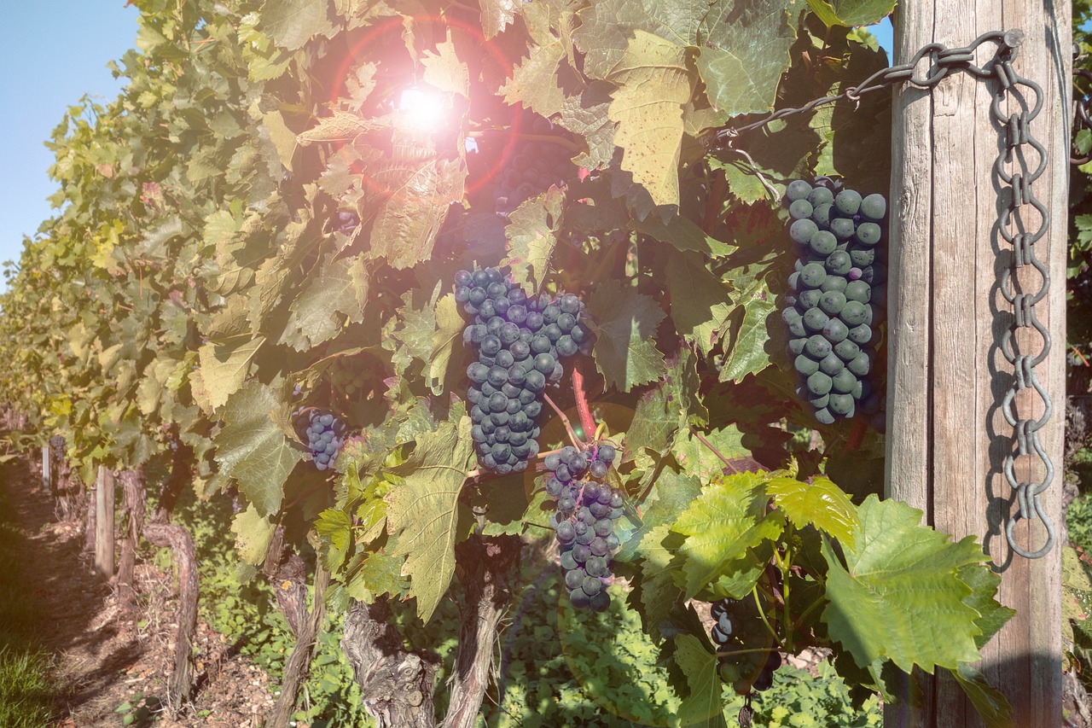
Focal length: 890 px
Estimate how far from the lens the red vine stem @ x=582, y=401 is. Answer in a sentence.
The z-distance from the camera to the red vine stem @ x=582, y=401 is 73.9 cm.

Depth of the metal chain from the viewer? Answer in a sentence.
In this image, the depth of the metal chain is roughly 56.5 cm.

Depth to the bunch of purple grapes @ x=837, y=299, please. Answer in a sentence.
The camera sees the bunch of purple grapes @ x=837, y=299 at a depth of 60.7 cm.

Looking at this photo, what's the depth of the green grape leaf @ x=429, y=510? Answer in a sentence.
The scene depth at the green grape leaf @ x=429, y=510 is 75.0 cm.

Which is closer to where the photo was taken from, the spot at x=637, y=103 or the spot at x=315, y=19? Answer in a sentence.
Between the spot at x=315, y=19 and the spot at x=637, y=103, the nearer to the camera turns out to be the spot at x=637, y=103.

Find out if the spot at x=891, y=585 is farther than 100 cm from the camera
No

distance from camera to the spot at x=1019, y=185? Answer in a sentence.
From where the picture was taken, the spot at x=1019, y=185 is about 55.9 cm away.

